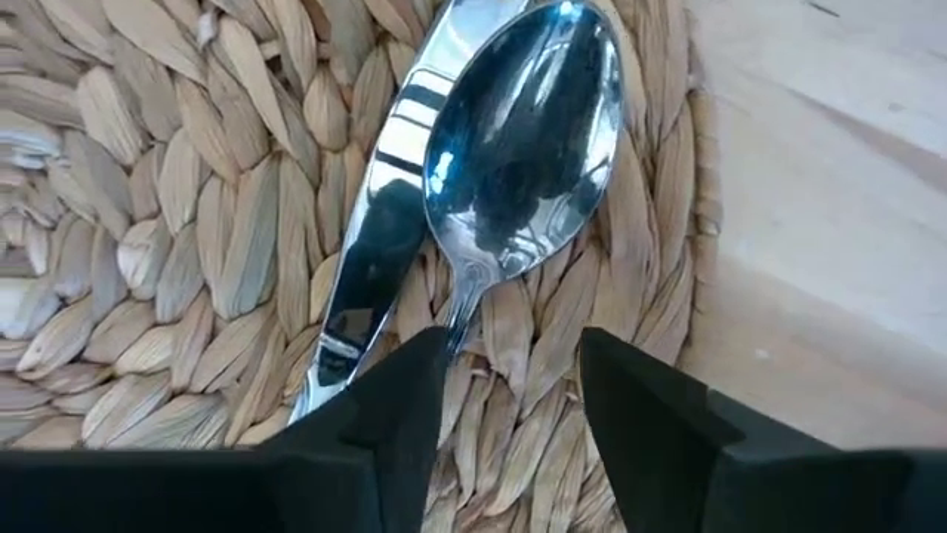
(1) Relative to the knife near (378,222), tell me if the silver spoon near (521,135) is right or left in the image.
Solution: right
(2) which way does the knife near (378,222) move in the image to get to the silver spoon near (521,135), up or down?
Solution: up
